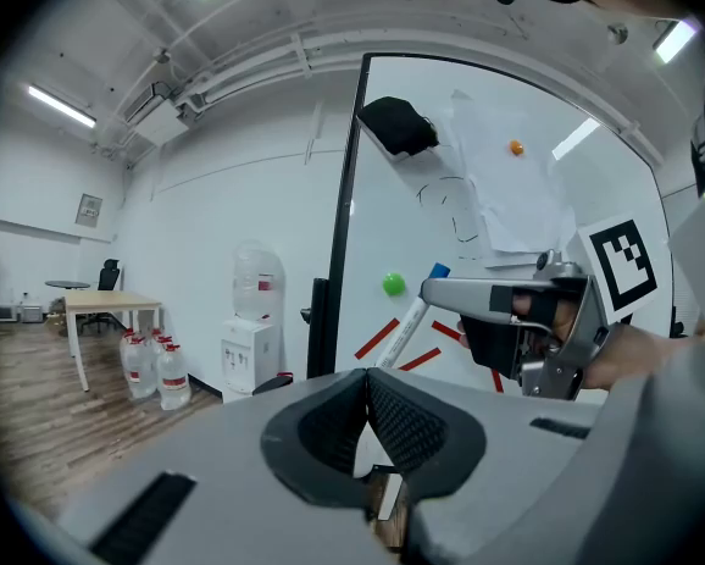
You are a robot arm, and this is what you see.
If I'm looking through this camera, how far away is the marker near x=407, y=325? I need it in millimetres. 169 mm
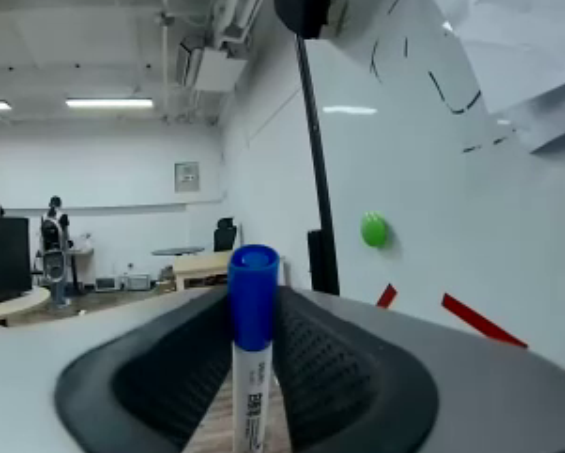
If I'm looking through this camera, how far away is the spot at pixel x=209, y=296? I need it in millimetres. 109 mm
